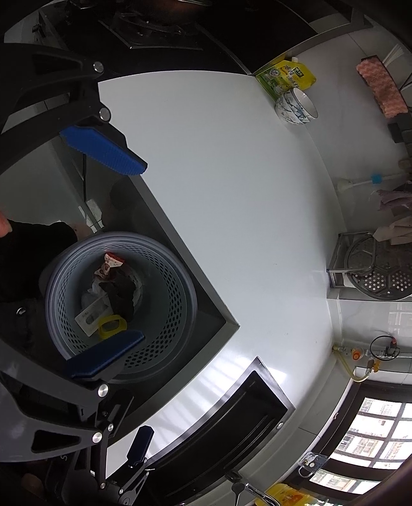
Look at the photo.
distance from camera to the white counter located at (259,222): 35.1 centimetres
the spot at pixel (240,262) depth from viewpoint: 32.0 centimetres
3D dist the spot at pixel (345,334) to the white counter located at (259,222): 64.3 centimetres
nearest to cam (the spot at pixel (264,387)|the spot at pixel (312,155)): the spot at pixel (264,387)
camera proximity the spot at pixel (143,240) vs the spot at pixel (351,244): the spot at pixel (143,240)
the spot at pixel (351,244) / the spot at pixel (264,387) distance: 55.6 centimetres
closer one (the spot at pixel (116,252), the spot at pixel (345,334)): the spot at pixel (116,252)
